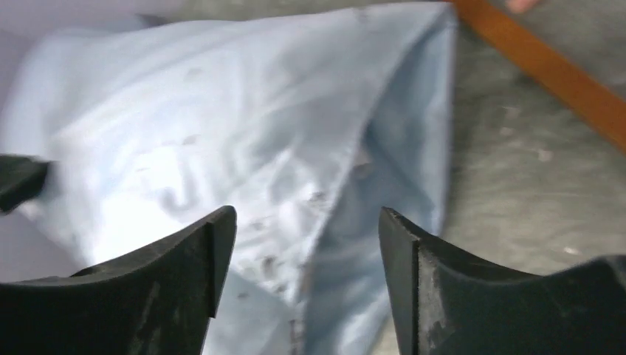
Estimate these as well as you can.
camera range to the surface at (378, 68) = 20.8 cm
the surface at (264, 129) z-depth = 20.5 cm
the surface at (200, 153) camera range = 21.5 cm
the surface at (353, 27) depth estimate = 20.7 cm
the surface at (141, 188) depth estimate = 23.4 cm
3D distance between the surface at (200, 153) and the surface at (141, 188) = 6.0 cm
